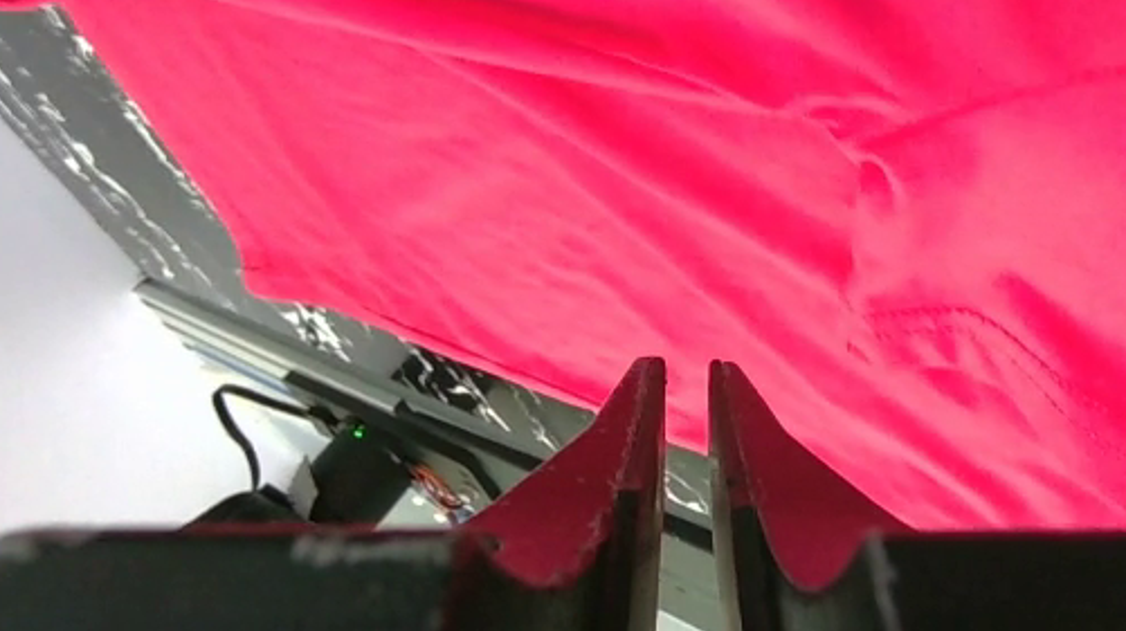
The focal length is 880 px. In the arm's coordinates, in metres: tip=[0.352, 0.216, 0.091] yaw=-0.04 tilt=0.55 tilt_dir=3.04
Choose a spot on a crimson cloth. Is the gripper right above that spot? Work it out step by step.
Crimson cloth: at (933, 72)
Going straight down, the gripper lands at: (855, 146)
Error right in the picture: about 0.012 m
Error up in the picture: about 0.023 m
Picture right, in the arm's axes = (cos(yaw), sin(yaw)) = (cos(-0.04), sin(-0.04)) = (0.999, -0.040)
Picture up, in the arm's axes = (-sin(yaw), cos(yaw)) = (0.040, 0.999)
Move = error right * picture right + error up * picture up = 0.012 * (0.999, -0.040) + 0.023 * (0.040, 0.999) = (0.013, 0.022) m
Target = tip + move = (0.352, 0.216) + (0.013, 0.022) = (0.365, 0.238) m
Distance to move = sqrt(0.013^2 + 0.022^2) = 0.026 m
Lined up (within 0.02 m)? 0.026 >= 0.02, so no
